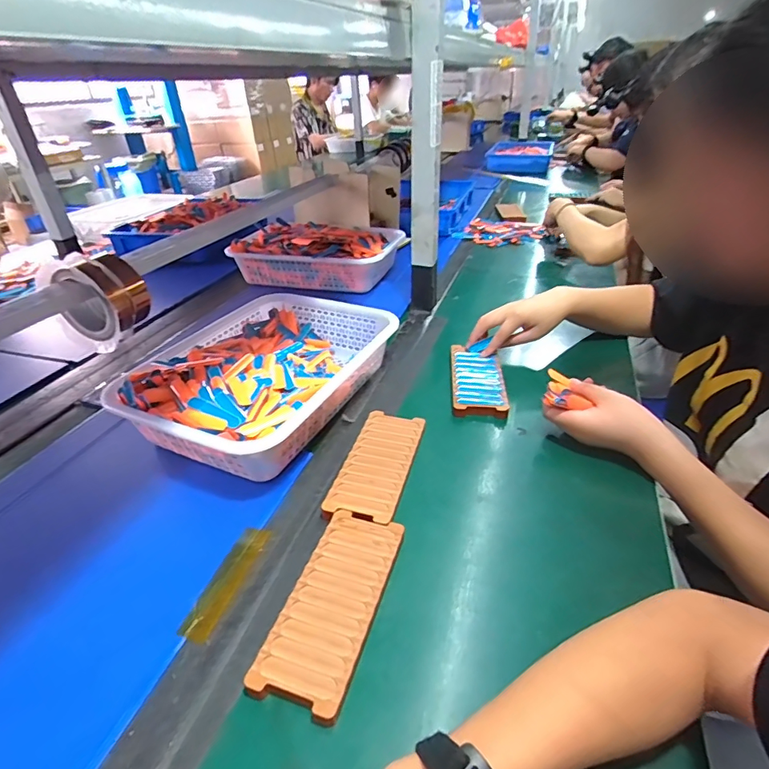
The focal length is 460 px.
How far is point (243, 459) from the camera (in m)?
0.609
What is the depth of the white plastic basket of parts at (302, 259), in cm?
107.9
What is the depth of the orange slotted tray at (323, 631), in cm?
40.6
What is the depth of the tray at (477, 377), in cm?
69.6
